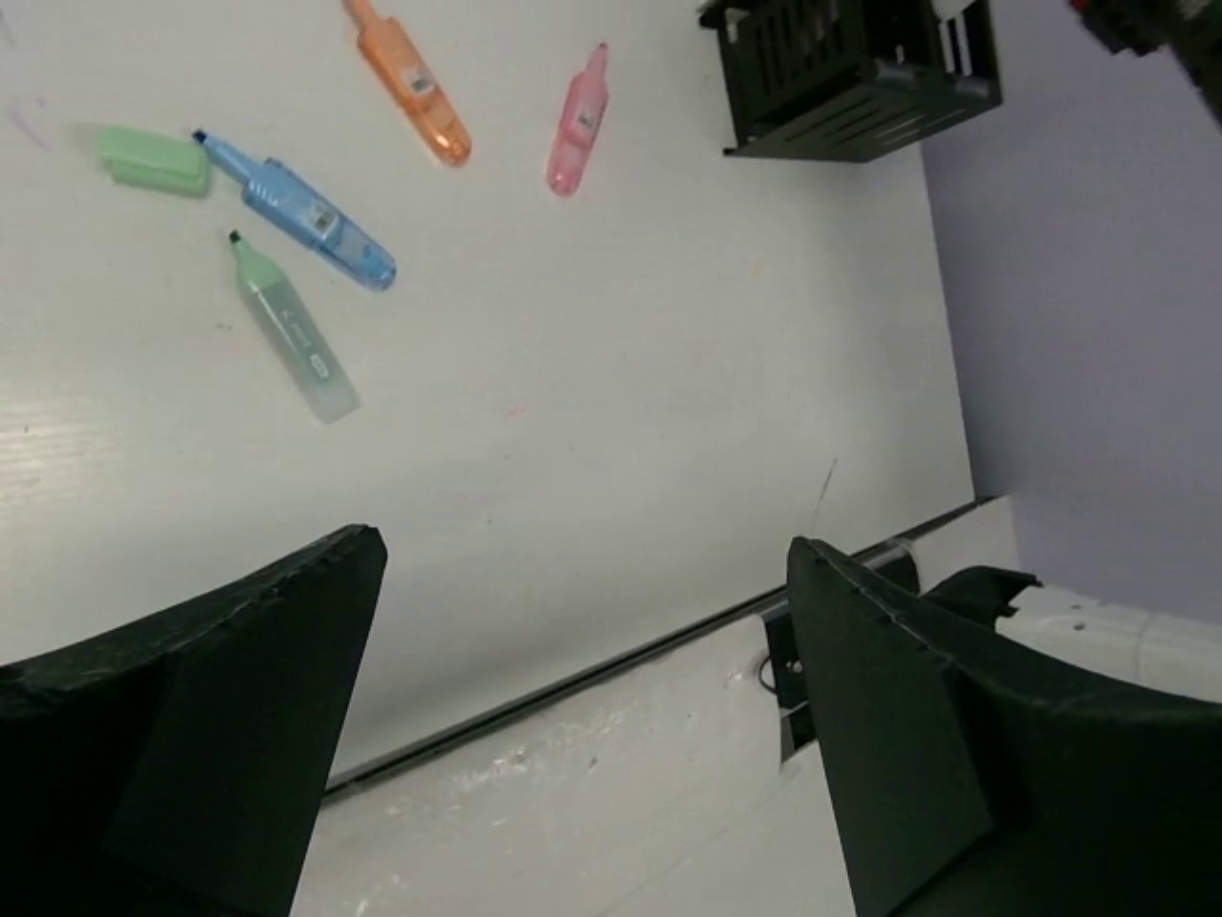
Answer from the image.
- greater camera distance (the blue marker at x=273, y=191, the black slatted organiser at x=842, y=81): black slatted organiser
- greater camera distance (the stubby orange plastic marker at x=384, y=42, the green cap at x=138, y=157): stubby orange plastic marker
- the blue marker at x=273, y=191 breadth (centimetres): 2.7
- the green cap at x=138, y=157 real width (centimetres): 2.5
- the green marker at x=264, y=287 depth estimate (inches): 14.7
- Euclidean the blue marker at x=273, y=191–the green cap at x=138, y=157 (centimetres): 5.9
